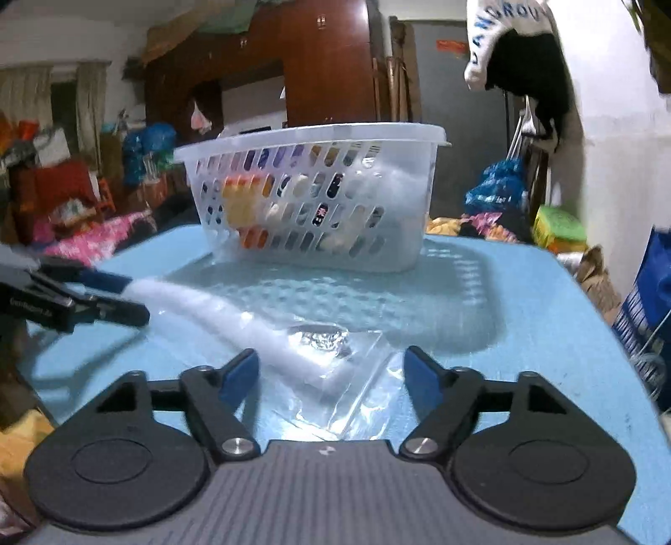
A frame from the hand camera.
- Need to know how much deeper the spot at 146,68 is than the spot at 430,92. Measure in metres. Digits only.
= 0.38
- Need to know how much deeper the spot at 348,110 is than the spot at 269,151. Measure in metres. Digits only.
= 1.98
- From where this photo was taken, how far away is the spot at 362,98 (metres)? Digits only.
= 2.16
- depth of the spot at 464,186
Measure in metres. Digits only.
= 2.45
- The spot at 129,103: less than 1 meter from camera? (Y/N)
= N
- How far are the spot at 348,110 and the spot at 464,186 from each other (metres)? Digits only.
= 1.16
